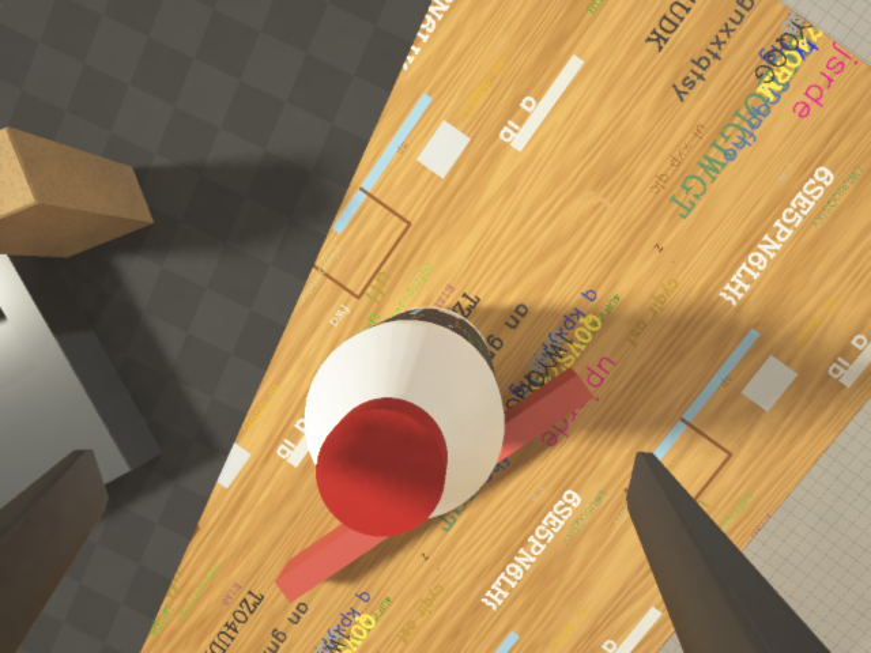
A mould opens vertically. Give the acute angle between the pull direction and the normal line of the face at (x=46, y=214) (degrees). 90°
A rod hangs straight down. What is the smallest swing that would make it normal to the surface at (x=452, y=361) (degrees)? 59°
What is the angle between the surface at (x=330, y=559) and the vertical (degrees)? 90°
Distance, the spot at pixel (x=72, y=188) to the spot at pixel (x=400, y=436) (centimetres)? 19cm
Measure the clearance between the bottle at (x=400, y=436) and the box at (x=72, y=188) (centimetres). 12cm
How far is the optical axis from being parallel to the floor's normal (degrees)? 6°
